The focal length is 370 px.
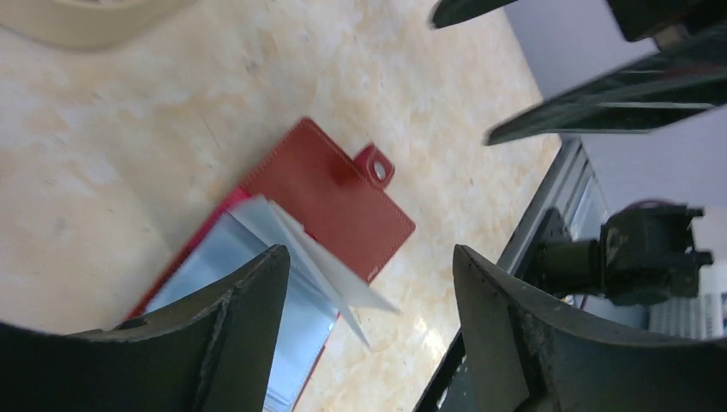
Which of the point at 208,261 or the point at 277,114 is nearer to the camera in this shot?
the point at 208,261

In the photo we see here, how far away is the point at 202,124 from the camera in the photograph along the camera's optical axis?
21.0 centimetres

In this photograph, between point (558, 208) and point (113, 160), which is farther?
point (558, 208)

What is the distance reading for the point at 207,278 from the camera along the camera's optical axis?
0.18 metres

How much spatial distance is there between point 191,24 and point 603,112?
0.22 metres

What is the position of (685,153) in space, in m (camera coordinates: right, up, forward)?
(0.491, 0.082, 0.568)

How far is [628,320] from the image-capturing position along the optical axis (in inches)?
24.14

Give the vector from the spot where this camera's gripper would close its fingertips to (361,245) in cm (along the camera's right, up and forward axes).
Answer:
(-0.5, -0.5, 7.9)

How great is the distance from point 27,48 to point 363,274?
0.649 ft

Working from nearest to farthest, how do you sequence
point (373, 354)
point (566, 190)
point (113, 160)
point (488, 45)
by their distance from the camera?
point (113, 160)
point (373, 354)
point (488, 45)
point (566, 190)

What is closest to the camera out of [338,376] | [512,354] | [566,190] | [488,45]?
[512,354]

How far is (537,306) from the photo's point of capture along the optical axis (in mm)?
85

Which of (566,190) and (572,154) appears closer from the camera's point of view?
(566,190)

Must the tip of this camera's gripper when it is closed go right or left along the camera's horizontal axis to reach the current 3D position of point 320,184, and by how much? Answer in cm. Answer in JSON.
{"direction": "left", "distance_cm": 2.9}

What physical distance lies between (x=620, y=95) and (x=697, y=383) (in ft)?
0.34

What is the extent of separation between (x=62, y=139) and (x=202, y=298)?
5.27 inches

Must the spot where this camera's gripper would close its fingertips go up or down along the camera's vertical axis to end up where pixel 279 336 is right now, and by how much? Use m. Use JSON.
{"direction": "down", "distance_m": 0.053}

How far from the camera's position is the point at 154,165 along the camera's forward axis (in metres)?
0.19

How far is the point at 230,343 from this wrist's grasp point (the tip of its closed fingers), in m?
0.07

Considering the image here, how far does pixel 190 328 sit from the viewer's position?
0.227 feet

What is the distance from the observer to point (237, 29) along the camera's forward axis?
236mm

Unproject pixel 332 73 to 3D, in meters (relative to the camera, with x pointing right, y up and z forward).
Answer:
(-0.029, 0.102, 0.285)

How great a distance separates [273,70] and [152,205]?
0.12 meters

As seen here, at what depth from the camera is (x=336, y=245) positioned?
0.733 ft

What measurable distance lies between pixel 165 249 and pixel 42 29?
0.11 m

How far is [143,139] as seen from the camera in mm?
188

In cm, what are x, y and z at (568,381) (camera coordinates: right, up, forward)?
(3.3, -2.9, 6.1)
